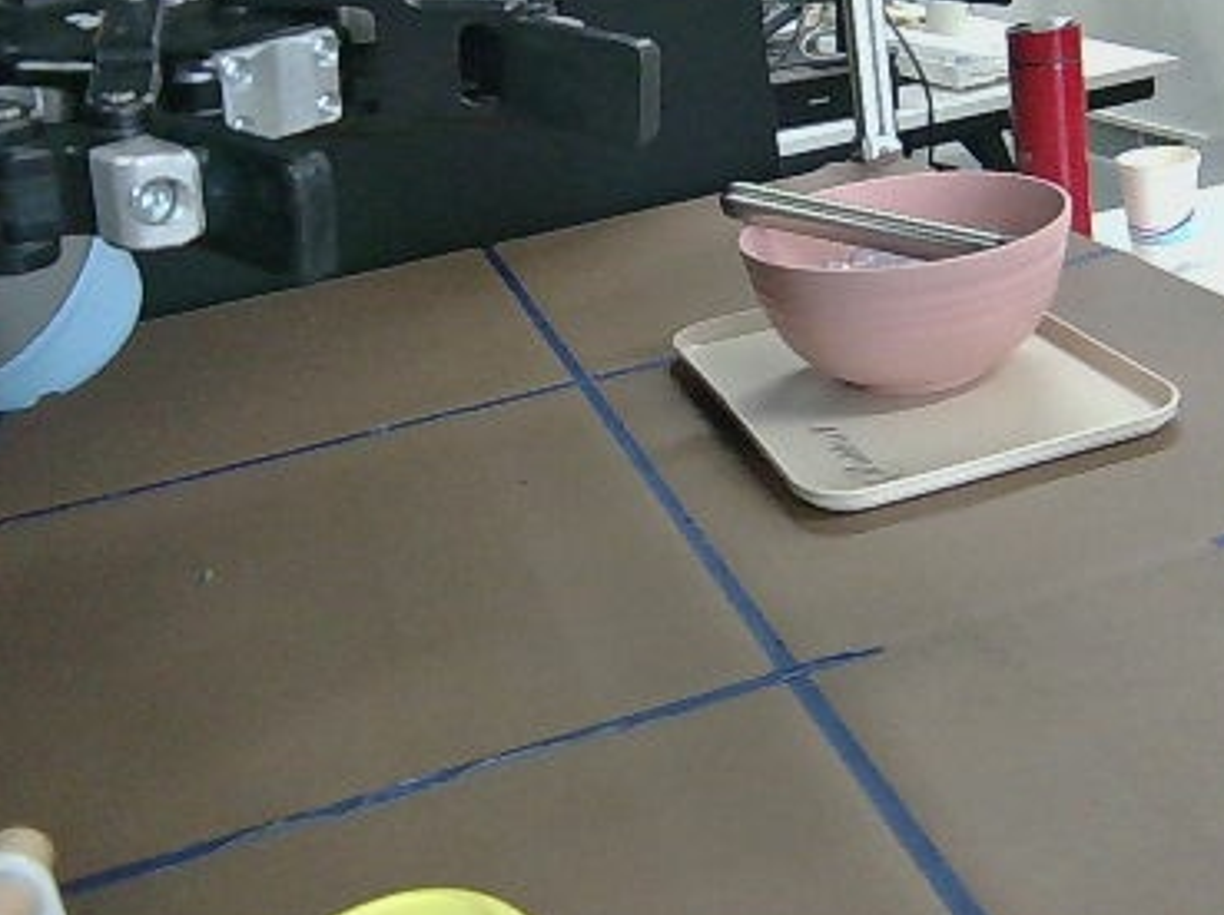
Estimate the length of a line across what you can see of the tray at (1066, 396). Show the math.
Real size: about 25.7 cm
Opposite edges: (725, 407), (1163, 421)
Size in pixels = sqrt((1163 - 725)^2 + (421 - 407)^2) = 438 px
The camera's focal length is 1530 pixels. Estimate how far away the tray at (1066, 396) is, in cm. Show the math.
Depth = focal length * real size / size in pixels = 1530 * 25.7 / 438 = 89.8 cm
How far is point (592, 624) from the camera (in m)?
0.709
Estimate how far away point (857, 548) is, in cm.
74.4
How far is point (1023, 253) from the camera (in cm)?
83.8
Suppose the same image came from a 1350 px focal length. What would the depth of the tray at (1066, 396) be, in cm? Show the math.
Depth = focal length * real size / size in pixels = 1350 * 25.7 / 438 = 79.2 cm
